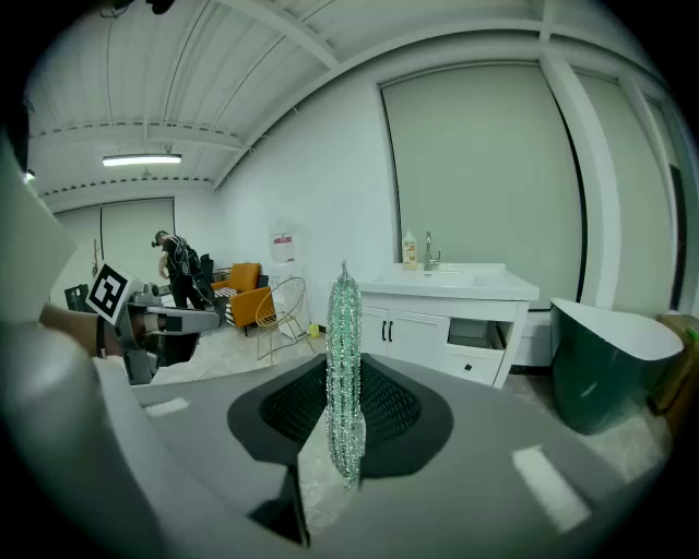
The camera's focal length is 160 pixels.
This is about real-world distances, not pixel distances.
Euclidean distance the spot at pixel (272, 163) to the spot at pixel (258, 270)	61.0 in.
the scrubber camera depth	3.4 in.
